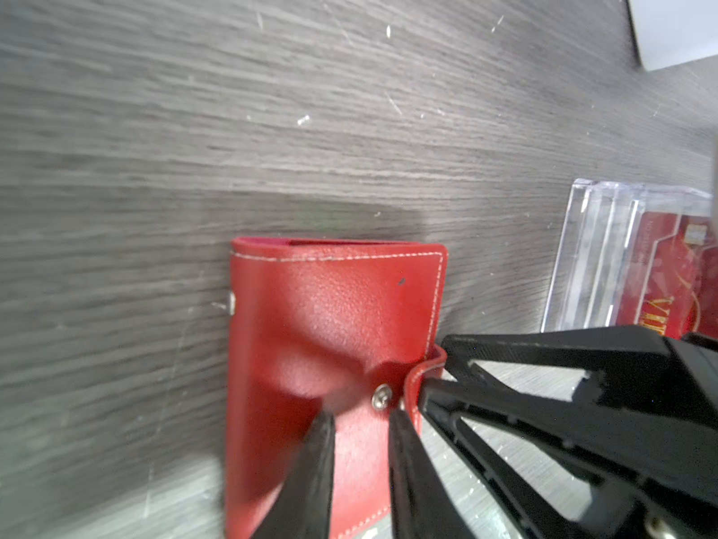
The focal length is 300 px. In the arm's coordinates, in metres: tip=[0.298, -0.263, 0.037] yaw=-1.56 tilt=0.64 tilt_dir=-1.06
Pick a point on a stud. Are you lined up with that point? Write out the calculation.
Stud: pixel (381, 397)
Going straight down, the gripper lands at: (348, 429)
Error right in the image ≈ 0.013 m
Error up in the image ≈ 0.006 m
Image right, in the arm's axes = (cos(yaw), sin(yaw)) = (cos(-1.56), sin(-1.56)) = (0.011, -1.000)
Image up, in the arm's axes = (-sin(yaw), cos(yaw)) = (1.000, 0.011)
Move = error right * image right + error up * image up = 0.013 * (0.011, -1.000) + 0.006 * (1.000, 0.011) = (0.006, -0.013) m
Target = tip + move = (0.298, -0.263) + (0.006, -0.013) = (0.304, -0.276) m
Distance to move = sqrt(0.006^2 + (-0.013)^2) = 0.014 m
Lined up (within 0.02 m)? 0.014 < 0.02, so yes
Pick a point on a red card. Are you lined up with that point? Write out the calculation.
Red card: pixel (687, 289)
Going straight down, the gripper lands at: (348, 429)
Error right in the image ≈ 0.209 m
Error up in the image ≈ 0.020 m
Image right, in the arm's axes = (cos(yaw), sin(yaw)) = (cos(-1.56), sin(-1.56)) = (0.011, -1.000)
Image up, in the arm's axes = (-sin(yaw), cos(yaw)) = (1.000, 0.011)
Move = error right * image right + error up * image up = 0.209 * (0.011, -1.000) + 0.020 * (1.000, 0.011) = (0.022, -0.209) m
Target = tip + move = (0.298, -0.263) + (0.022, -0.209) = (0.320, -0.472) m
Distance to move = sqrt(0.022^2 + (-0.209)^2) = 0.210 m
Lined up (within 0.02 m)? 0.210 >= 0.02, so no
